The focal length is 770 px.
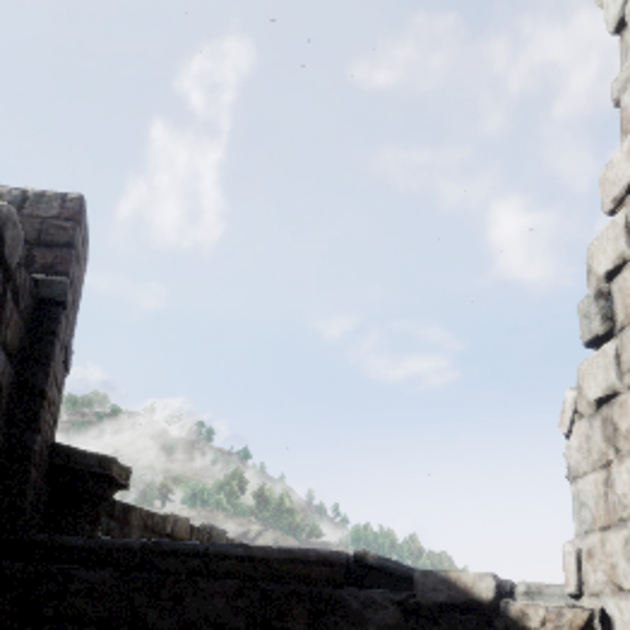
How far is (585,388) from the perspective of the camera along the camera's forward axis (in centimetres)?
598

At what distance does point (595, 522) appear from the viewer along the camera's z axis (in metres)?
5.81

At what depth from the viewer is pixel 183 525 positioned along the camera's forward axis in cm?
1340

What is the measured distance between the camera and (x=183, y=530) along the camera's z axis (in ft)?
43.9

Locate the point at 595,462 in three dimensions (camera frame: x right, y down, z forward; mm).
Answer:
(1907, 1066, 5885)

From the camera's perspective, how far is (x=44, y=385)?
7.34 m

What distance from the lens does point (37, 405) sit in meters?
7.24

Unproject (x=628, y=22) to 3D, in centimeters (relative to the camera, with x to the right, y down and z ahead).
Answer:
(200, -193, 563)

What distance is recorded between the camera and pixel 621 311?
5640 mm

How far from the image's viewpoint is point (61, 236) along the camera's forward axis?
7.94 metres

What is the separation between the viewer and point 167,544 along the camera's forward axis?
20.8 ft

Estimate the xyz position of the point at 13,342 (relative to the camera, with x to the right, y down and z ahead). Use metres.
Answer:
(-2.85, 0.26, 6.80)
